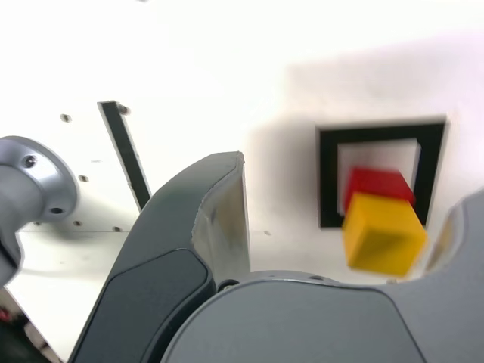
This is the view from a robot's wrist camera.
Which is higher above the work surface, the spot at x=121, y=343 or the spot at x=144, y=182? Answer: The spot at x=121, y=343
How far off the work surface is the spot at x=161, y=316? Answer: 8.1 in
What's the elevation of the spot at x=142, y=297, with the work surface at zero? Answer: 7.9 in
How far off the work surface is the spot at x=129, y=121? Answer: 0.0 in
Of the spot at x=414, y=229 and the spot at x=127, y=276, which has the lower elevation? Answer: The spot at x=414, y=229
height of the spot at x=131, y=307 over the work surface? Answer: 8.0 in
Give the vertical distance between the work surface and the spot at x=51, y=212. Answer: 0.7 in
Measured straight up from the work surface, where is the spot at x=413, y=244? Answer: 3.2 in
